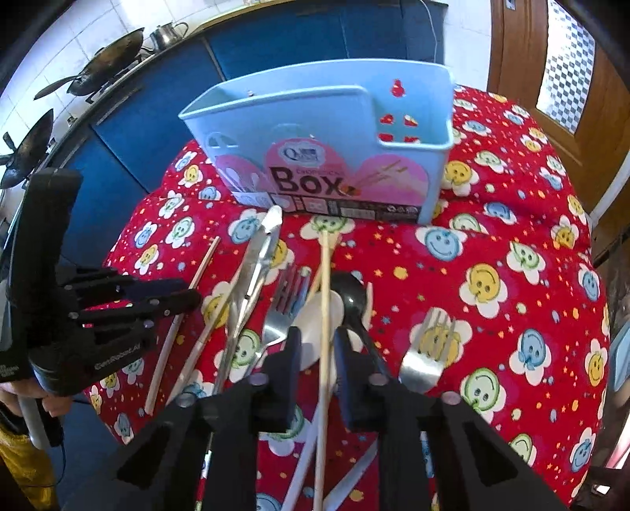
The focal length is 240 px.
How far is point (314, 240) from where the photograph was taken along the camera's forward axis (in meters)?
0.18

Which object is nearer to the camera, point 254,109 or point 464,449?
point 464,449

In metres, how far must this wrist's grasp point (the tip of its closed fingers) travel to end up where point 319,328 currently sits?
0.009

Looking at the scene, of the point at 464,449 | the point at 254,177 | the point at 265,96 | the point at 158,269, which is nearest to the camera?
the point at 464,449

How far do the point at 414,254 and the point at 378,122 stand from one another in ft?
0.35

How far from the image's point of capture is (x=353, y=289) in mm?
149

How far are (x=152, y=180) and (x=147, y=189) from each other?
0.03 m

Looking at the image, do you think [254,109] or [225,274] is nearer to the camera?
[254,109]

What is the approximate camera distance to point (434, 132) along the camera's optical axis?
0.14 m

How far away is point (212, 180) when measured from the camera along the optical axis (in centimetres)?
27.7

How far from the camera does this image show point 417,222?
0.570ft

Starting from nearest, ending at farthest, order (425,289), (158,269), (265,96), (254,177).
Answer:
(265,96) < (425,289) < (254,177) < (158,269)

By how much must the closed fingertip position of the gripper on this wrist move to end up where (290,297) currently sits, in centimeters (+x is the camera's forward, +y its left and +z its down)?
(3.6, 1.8, -2.0)

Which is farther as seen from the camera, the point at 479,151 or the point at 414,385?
the point at 479,151

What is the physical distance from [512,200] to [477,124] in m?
0.13

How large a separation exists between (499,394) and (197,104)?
30.3 centimetres

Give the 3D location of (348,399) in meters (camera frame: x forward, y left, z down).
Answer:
(0.072, -0.011, 0.042)

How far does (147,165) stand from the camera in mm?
530

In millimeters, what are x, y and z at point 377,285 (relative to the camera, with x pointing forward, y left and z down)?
(154, -40, 8)

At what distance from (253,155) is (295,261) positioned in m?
0.08

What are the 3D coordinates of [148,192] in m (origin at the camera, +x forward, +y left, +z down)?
(0.587, 0.520, -0.251)

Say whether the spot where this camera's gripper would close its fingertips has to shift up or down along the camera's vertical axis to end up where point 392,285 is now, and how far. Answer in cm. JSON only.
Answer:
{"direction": "up", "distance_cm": 2.8}

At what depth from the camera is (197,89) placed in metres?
0.47

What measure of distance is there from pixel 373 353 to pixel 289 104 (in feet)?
0.49

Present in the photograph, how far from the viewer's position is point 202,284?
19.0 centimetres

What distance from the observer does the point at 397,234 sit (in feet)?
0.55

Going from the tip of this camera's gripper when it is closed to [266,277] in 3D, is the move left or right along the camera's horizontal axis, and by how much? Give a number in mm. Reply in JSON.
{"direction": "left", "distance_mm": 38}
